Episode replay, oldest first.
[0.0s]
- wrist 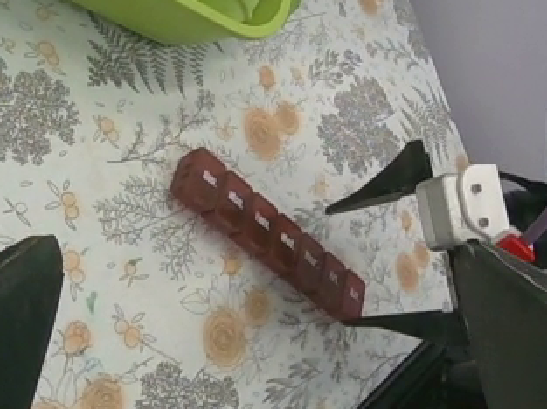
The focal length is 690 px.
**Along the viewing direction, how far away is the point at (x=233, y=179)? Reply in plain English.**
Looks like 49.0 cm.

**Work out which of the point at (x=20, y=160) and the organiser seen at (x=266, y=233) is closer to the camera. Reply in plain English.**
The nearer one is the point at (x=20, y=160).

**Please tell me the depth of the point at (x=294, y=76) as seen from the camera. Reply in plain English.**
It's roughly 61.1 cm from the lens.

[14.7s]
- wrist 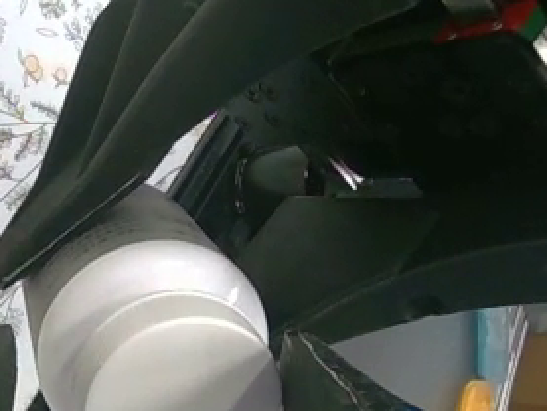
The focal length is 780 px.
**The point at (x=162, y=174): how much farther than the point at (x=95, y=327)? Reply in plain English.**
Depth difference is 32.1 cm.

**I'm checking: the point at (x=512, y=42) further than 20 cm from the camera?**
no

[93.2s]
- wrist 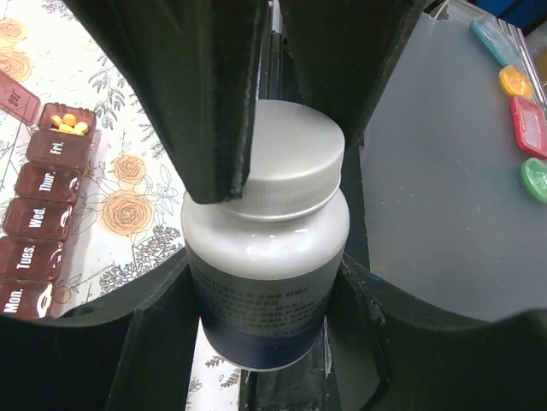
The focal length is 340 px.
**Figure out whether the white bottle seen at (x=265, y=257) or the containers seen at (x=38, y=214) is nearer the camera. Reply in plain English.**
The white bottle, it seems.

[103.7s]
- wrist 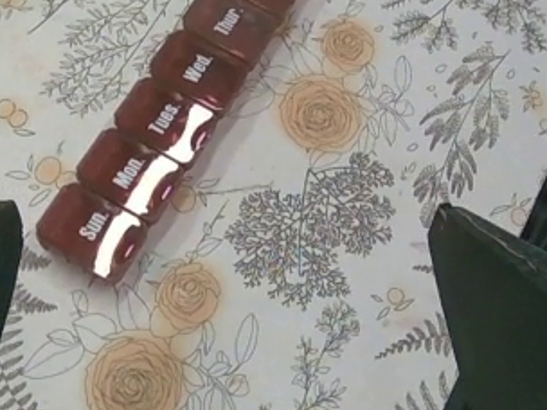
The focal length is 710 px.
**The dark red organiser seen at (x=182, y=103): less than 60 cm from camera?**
yes

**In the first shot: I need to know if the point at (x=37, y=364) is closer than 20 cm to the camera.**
yes

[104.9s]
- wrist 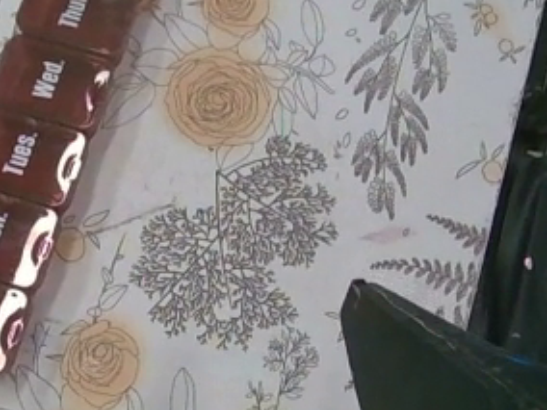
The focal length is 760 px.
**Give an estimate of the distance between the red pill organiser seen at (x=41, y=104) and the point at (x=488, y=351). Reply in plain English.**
18.1 cm

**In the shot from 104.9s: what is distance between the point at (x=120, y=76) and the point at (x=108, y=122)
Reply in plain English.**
They're about 1.9 cm apart.

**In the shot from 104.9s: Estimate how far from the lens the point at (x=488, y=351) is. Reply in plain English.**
Approximately 11.2 cm.

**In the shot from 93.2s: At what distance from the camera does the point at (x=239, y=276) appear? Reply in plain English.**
8.5 cm, roughly.

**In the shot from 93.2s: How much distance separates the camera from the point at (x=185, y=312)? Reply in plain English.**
That's 11.0 cm.

